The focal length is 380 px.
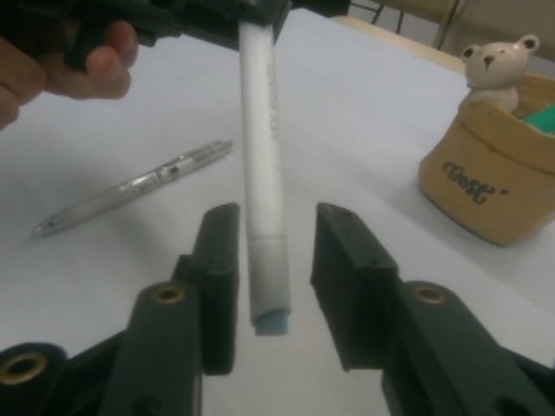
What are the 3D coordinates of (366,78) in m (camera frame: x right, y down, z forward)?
(0.092, -0.135, 0.404)

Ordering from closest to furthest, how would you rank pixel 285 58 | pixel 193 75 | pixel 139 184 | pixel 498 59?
1. pixel 498 59
2. pixel 139 184
3. pixel 193 75
4. pixel 285 58

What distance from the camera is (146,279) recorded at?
0.197 m

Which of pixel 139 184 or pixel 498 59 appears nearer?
pixel 498 59

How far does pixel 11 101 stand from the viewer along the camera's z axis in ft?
0.480

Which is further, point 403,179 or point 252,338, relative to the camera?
point 403,179

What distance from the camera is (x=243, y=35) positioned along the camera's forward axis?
5.51 inches

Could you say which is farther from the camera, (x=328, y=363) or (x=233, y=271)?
(x=328, y=363)

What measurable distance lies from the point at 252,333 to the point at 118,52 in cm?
14.2

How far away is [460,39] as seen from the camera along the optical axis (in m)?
1.591

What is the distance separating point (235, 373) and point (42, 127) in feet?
0.818

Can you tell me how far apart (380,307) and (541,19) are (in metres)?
1.755

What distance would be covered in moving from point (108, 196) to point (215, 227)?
0.540 ft

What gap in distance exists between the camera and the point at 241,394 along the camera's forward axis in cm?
16.2

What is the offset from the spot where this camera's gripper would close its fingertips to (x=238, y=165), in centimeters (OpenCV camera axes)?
(-2.8, -3.8, 16.4)

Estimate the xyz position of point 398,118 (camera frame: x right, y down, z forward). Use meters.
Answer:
(0.107, -0.080, 0.348)

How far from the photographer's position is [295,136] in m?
0.312

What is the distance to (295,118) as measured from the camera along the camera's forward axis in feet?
1.088

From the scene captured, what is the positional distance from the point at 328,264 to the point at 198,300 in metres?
0.035

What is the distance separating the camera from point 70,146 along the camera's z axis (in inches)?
10.71

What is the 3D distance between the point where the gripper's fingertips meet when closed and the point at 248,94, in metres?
0.052

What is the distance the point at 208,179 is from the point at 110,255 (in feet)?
0.285

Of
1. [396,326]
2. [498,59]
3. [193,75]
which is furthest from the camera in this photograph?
[193,75]

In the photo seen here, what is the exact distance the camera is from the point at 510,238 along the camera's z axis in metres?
0.234

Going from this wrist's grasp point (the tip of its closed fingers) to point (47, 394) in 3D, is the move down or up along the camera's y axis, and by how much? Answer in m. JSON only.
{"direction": "down", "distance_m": 0.019}

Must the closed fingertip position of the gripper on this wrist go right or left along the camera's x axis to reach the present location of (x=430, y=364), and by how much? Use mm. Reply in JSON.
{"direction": "right", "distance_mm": 24}

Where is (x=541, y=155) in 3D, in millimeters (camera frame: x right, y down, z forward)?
(130, -26, 198)
